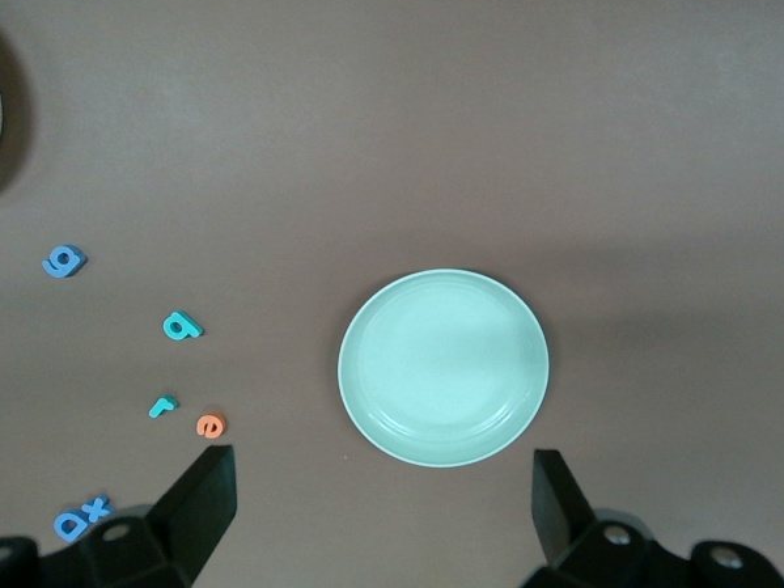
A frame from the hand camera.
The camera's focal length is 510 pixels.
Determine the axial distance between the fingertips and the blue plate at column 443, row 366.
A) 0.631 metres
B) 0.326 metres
B
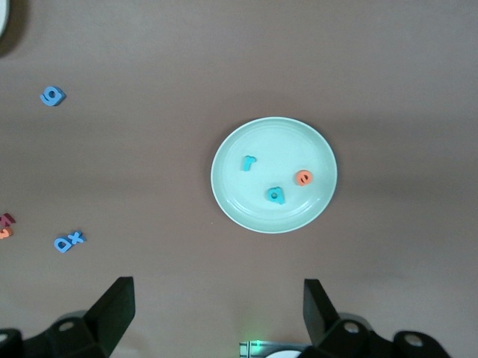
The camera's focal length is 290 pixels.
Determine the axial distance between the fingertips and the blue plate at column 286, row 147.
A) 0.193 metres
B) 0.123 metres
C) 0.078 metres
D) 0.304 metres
D
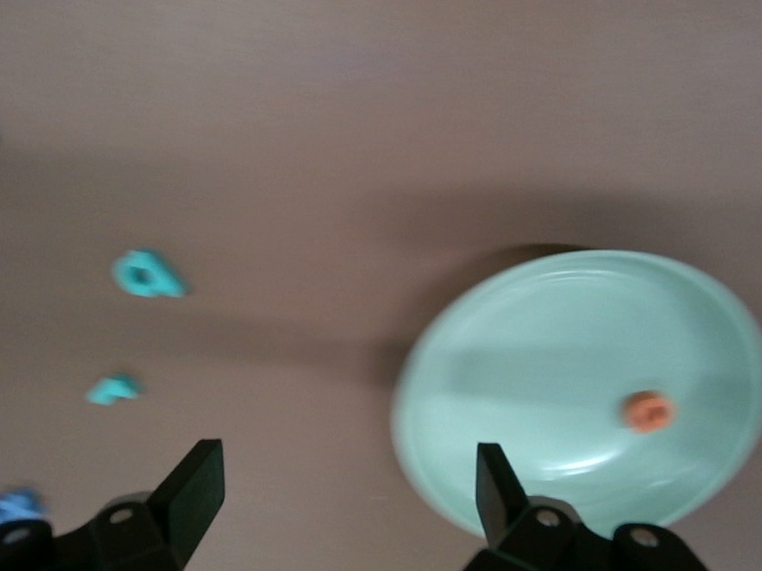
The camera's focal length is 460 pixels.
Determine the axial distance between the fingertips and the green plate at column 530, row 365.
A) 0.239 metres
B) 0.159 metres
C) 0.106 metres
C
